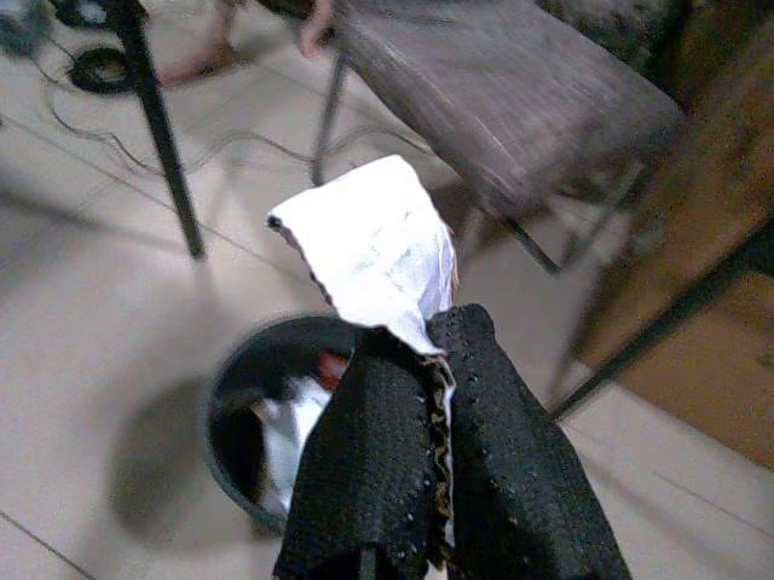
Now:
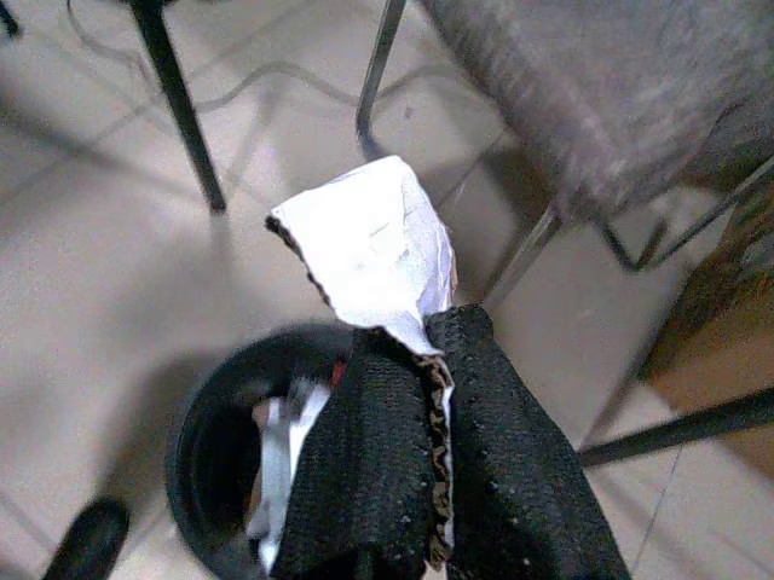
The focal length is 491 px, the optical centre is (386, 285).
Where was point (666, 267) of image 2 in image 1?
[583, 268]
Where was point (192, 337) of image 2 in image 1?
[187, 365]
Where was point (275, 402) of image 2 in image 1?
[272, 403]
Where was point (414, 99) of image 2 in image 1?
[357, 156]
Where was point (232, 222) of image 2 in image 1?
[212, 264]
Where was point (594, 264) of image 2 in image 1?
[524, 271]
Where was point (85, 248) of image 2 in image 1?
[79, 299]
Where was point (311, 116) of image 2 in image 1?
[271, 173]
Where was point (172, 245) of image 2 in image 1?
[160, 290]
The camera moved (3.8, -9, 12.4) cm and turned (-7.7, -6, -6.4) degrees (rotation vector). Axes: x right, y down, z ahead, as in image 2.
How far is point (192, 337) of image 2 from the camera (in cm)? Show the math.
Same point in image 1: (187, 365)
Lens distortion: small
Without the rotation = (187, 365) rotated by (7.7, 6, 6.4) degrees = (243, 278)
Shift in y = 278 - 337 = -59 px
Pixels from centre = 278 - 285 = -7 px
Depth = (focal length * move down - pixels from centre * move ahead) / shift = (491 * (-9) - (-7) * 12.4) / (-59) = (-4419 - (-86.8)) / (-59) = -4332.2 / (-59) = 73.4 cm
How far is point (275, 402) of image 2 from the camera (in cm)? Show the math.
Same point in image 1: (272, 403)
Lens distortion: small
Without the rotation = (272, 403) rotated by (7.7, 6, 6.4) degrees = (319, 323)
Shift in y = 323 - 402 = -79 px
Pixels from centre = 323 - 285 = 38 px
Depth = (focal length * move down - pixels from centre * move ahead) / shift = (491 * (-9) - 38 * 12.4) / (-79) = (-4419 - 471.2) / (-79) = -4890.2 / (-79) = 61.9 cm
